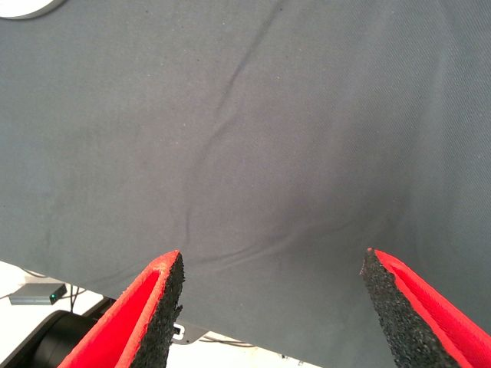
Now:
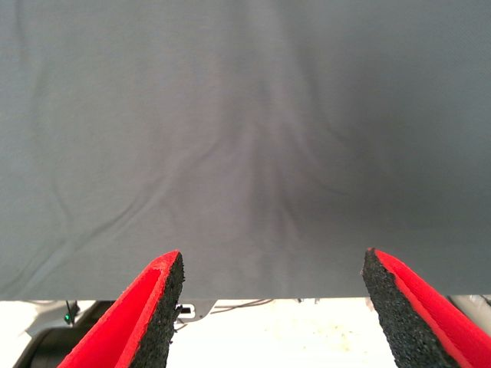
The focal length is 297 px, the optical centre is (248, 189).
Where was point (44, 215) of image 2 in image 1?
[166, 231]
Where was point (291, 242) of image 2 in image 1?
[372, 324]
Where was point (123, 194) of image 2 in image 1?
[245, 236]
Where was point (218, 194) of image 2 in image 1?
[327, 263]
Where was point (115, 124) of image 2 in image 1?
[267, 179]
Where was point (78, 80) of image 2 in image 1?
[254, 137]
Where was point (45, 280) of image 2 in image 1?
hidden
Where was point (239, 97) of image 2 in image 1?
[382, 193]
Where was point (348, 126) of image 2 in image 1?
[464, 244]
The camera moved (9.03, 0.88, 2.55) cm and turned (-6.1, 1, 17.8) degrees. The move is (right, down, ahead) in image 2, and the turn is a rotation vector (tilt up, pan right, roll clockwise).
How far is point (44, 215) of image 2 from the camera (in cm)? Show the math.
Match in image 1: (166, 231)
Lens distortion: small
Corrected for the turn = (166, 231) rotated by (6.1, -1, -17.8) degrees = (173, 223)
Disparity in x = 173 - 44 = 129 px
Pixels from centre = 173 - 248 = -75 px
Depth = (focal length × move right - pixels from centre × move ahead) / disparity = (297 × 9.03 - (-75) × 2.55) / 129 = (2681.91 - (-191.25)) / 129 = 2873.16 / 129 = 22.3 cm
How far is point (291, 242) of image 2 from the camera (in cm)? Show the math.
Match in image 1: (372, 324)
Lens distortion: small
Corrected for the turn = (372, 324) rotated by (6.1, -1, -17.8) degrees = (391, 246)
Disparity in x = 391 - 291 = 100 px
Pixels from centre = 391 - 248 = 143 px
Depth = (focal length × move right - pixels from centre × move ahead) / disparity = (297 × 9.03 - 143 × 2.55) / 100 = (2681.91 - 364.65) / 100 = 2317.26 / 100 = 23.2 cm
